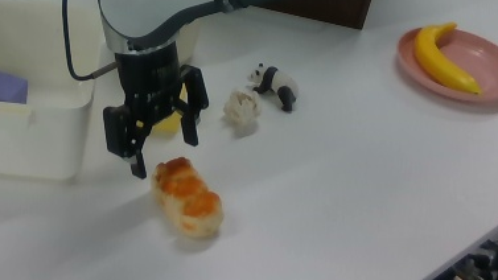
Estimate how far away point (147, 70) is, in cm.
92.5
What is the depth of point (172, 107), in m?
0.988
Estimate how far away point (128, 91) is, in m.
0.948
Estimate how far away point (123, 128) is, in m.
0.942
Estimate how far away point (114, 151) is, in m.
0.961
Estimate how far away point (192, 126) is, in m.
1.021
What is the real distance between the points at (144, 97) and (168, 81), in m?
0.038
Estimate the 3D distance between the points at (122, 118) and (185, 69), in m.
0.119
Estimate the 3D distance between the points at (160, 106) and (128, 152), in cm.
6.6
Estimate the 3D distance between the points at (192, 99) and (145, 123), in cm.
9.8
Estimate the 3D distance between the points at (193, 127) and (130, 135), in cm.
9.0
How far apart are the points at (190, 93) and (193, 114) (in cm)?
3.1
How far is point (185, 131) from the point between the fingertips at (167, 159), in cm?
4.6
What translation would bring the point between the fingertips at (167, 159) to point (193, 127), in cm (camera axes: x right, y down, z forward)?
3.4, -4.0, 0.3
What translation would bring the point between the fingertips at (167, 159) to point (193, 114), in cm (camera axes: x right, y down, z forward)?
3.3, -5.7, -0.5
